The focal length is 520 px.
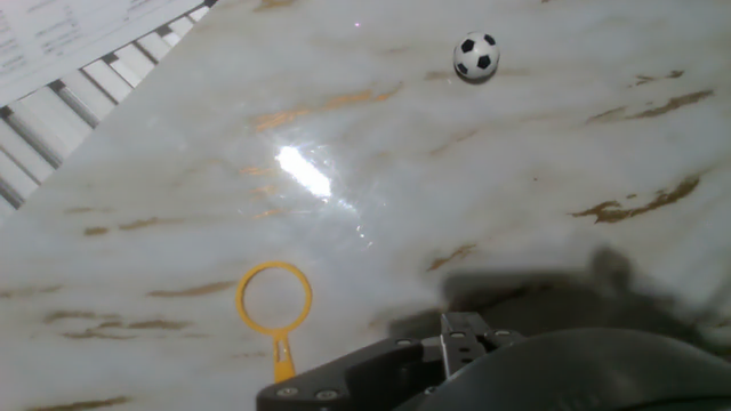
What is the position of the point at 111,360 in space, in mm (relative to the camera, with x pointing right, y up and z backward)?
(-212, -124, -420)

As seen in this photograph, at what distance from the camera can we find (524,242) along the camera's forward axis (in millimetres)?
425

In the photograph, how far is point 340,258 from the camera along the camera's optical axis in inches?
16.66

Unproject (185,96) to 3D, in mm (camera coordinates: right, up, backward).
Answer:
(-154, 91, -426)

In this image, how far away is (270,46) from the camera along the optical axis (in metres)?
0.427

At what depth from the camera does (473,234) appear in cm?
42.5

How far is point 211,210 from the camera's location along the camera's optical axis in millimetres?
423

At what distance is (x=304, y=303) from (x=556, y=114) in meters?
0.259

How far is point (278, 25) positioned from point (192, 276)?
218 millimetres

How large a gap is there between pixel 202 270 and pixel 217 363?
0.077 m

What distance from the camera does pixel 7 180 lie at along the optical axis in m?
0.425

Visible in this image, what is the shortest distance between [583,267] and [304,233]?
0.231 m

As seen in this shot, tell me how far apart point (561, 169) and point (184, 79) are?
31.9 cm

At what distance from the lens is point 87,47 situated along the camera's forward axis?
427 mm

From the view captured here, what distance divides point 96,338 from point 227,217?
144 mm

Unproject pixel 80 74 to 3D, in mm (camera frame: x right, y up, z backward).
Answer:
(-241, 109, -427)

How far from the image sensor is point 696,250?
427 mm

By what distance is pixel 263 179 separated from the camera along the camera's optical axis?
42.5 cm
